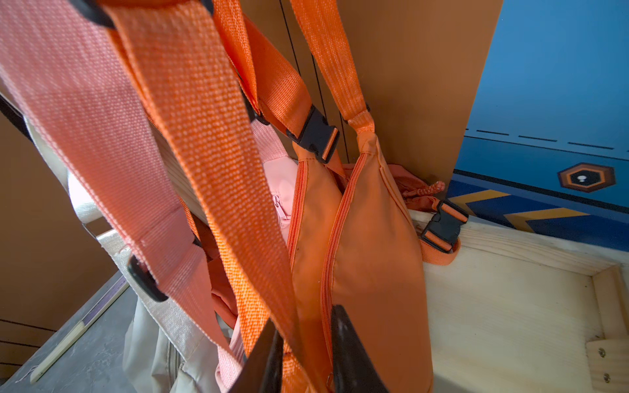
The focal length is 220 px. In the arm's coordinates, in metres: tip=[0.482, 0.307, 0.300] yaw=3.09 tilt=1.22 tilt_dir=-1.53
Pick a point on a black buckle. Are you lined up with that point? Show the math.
Black buckle: at (316, 136)
Spot straight below the gripper: (309, 317)
Gap right in the picture ≈ -0.001 m
Gap up in the picture ≈ 0.177 m
Picture right, in the arm's axes = (cos(yaw), sin(yaw)) = (cos(3.09), sin(3.09)) = (-0.999, 0.052)
Picture up, in the arm's axes = (-sin(yaw), cos(yaw)) = (-0.052, -0.999)
Move = gap right * picture right + gap up * picture up = -0.001 * (-0.999, 0.052) + 0.177 * (-0.052, -0.999) = (-0.008, -0.177) m
New position = tip + move = (0.482, 0.307) + (-0.008, -0.177) = (0.474, 0.130) m
Distance to move = sqrt((-0.008)^2 + (-0.177)^2) = 0.177 m
Lined up (within 0.02 m)? 0.177 >= 0.02, so no
